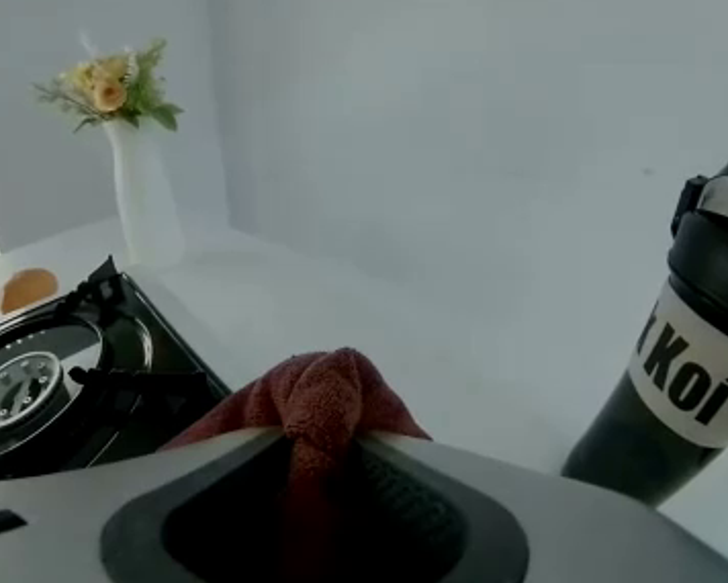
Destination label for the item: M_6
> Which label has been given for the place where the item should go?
The item should go to the place labelled M_6.
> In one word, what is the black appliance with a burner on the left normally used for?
Cooking
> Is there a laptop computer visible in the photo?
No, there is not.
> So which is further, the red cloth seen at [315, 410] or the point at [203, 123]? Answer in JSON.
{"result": "point at [203, 123]"}
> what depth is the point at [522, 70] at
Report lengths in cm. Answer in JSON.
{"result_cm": 52.6}
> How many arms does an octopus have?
An octopus has eight arms.
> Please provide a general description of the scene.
A dark red cloth is bunched up at the opening of a grey gripper in the foreground, above a white surface. A black gas stove and a white vase of flowers are on the left, and a dark bottle with a pale label stands on the right.
